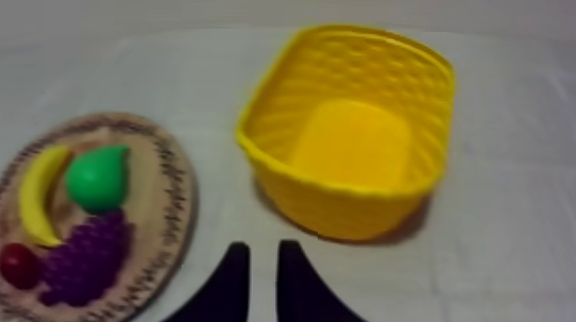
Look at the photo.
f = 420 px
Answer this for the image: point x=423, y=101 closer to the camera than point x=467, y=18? yes
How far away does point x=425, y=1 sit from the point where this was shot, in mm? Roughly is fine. 599 millimeters
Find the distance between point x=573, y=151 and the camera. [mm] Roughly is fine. 459 millimeters
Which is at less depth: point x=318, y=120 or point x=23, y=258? point x=23, y=258
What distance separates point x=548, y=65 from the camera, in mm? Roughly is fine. 570 millimeters
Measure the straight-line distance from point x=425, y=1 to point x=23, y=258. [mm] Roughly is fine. 656 millimeters
